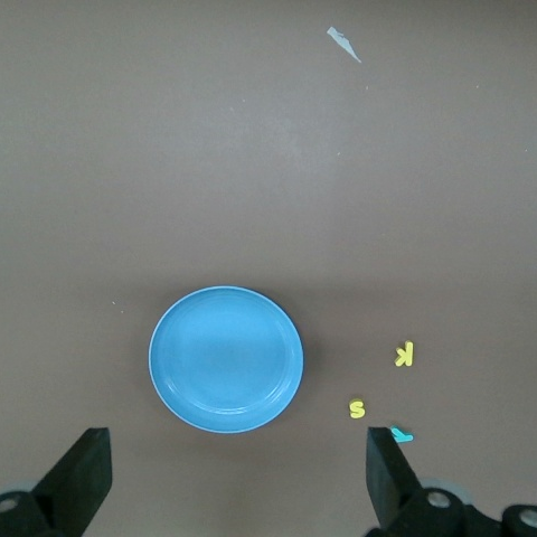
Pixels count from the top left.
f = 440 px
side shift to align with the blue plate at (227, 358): 4.3 cm to the left
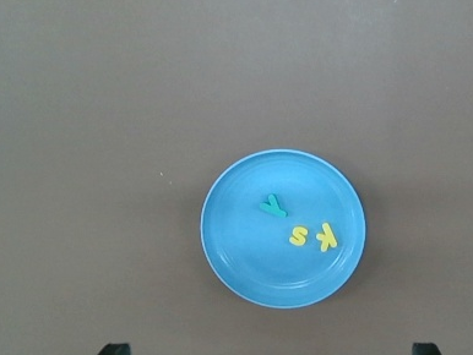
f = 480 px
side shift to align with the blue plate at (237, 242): 7.2 cm to the left
